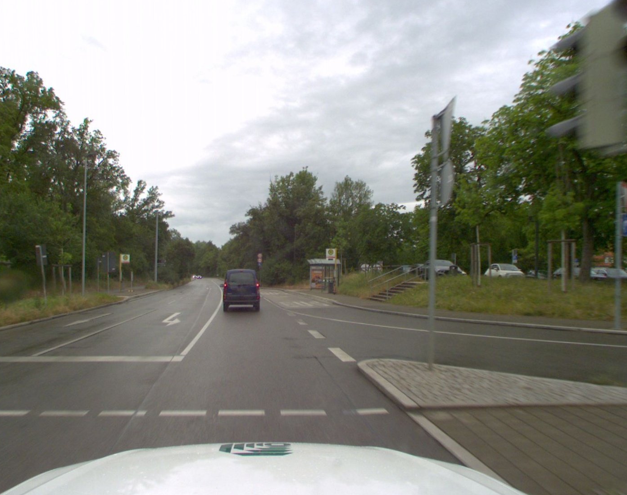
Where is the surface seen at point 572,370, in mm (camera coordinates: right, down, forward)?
(3860, 1868, 7219)

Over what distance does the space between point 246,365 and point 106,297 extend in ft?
60.6

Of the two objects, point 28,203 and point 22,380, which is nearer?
point 22,380

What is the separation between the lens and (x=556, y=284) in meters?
20.0

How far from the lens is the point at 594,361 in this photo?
26.5 ft

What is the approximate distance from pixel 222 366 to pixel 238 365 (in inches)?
10.8

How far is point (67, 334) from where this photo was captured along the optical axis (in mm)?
10583

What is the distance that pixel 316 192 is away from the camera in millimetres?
62884

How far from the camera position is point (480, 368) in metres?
6.73

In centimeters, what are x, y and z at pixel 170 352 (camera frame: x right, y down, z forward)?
(-286, 206, 822)

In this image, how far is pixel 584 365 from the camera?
7.67m

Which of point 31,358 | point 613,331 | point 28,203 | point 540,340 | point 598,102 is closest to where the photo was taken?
point 598,102

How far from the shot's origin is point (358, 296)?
2715cm

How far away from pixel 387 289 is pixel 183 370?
2012 centimetres

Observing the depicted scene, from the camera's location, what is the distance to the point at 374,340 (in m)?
10.1

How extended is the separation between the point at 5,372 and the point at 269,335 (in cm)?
588

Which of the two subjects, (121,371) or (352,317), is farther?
(352,317)

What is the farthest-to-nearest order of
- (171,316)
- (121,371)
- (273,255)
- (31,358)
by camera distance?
1. (273,255)
2. (171,316)
3. (31,358)
4. (121,371)

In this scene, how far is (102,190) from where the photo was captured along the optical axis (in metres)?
55.9

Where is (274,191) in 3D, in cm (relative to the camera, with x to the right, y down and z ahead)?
(-611, -804, 6397)

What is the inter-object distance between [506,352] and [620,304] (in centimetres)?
543

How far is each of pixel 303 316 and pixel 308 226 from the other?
36301mm

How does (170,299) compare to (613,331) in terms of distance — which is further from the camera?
(170,299)
